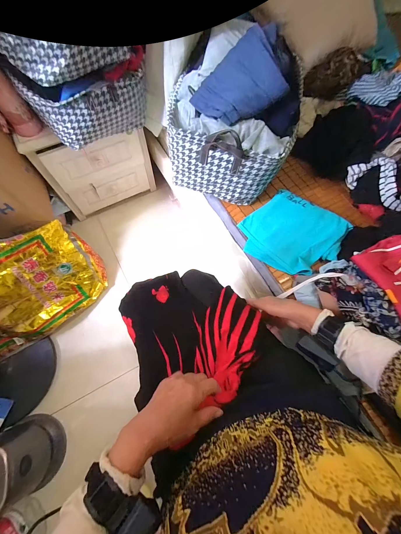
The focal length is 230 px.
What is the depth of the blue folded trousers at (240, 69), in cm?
50.8
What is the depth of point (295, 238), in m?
0.607
